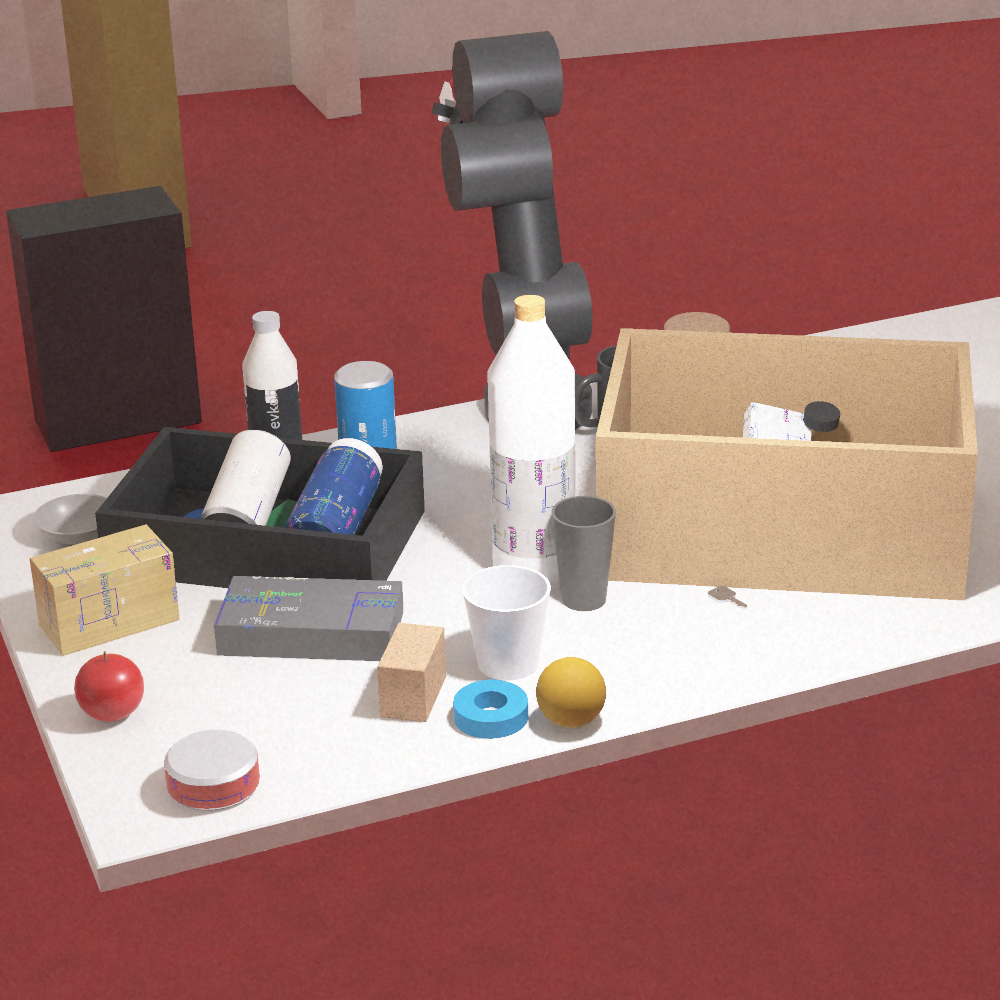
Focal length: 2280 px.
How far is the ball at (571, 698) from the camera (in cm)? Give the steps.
Real size ≈ 6.5 cm
Edges: (571, 657), (571, 727)
Apparent size = 727 − 657 = 70 px
Depth = focal length × real size / apparent size = 2280 × 6.5 / 70 = 211.7 cm
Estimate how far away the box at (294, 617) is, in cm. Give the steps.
Real size ≈ 18.2 cm
Edges: (218, 615), (400, 621)
Apparent size = √((400 − 218)² + (621 − 615)²) = 182 px
Depth = focal length × real size / apparent size = 2280 × 18.2 / 182 = 228.0 cm
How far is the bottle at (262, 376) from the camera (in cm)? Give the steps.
Real size ≈ 6.0 cm
Edges: (243, 378), (297, 374)
Apparent size = √((297 − 243)² + (378 − 374)²) = 54 px
Depth = focal length × real size / apparent size = 2280 × 6.0 / 54 = 253.3 cm
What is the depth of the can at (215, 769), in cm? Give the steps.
Real size ≈ 8.4 cm
Edges: (165, 774), (258, 765)
Apparent size = √((258 − 165)² + (774 − 765)²) = 93 px
Depth = focal length × real size / apparent size = 2280 × 8.4 / 93 = 205.9 cm
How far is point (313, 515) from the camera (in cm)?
235.6
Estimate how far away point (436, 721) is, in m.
2.177
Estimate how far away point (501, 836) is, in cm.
302.1
